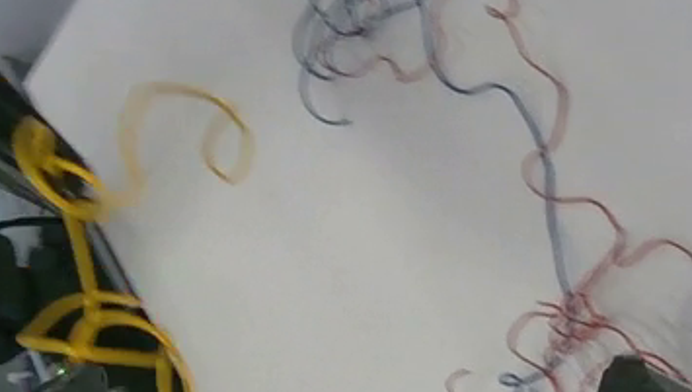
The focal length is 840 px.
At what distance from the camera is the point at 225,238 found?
0.602 meters

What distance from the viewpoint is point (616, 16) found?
1.488 ft

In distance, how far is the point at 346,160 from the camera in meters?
0.547

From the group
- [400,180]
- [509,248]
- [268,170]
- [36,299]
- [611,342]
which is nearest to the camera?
[611,342]

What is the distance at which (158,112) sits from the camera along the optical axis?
0.675 meters

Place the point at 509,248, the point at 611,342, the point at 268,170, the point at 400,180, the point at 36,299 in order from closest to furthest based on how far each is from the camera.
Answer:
the point at 611,342
the point at 509,248
the point at 400,180
the point at 268,170
the point at 36,299

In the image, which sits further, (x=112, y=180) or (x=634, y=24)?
(x=112, y=180)

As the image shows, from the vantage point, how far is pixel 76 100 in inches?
29.50

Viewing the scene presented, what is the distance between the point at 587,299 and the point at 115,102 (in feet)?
1.458

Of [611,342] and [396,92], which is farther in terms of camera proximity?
[396,92]

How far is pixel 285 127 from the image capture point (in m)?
0.585

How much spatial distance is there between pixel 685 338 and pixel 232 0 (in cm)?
41.0

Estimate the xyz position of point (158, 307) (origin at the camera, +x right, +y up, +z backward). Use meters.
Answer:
(-0.140, -0.084, -0.631)

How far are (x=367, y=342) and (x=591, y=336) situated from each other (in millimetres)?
142

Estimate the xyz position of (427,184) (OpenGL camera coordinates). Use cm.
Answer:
(4.9, 0.6, -50.5)

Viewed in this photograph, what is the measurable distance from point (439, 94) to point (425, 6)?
5.9cm

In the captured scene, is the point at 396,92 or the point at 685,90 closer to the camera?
the point at 685,90

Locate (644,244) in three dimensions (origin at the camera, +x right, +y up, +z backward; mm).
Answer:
(150, -25, -418)

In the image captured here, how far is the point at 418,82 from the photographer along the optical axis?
1.722 feet

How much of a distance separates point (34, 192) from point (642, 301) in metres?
0.299

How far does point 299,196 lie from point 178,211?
0.119 m

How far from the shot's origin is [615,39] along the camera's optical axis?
1.482ft

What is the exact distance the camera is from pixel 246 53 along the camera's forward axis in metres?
0.626
